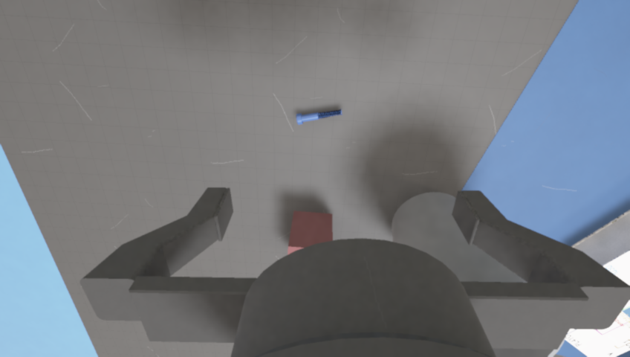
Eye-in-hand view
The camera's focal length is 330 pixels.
* **camera-to-bolt at 316,116 distance:** 9.3 in.
* **nearest pick (the spot at 314,37, the spot at 604,184):** The spot at 314,37.
* **the spot at 49,96 z distance from camera:** 9.6 in.
* **the spot at 492,21 observed depth:** 8.2 in.
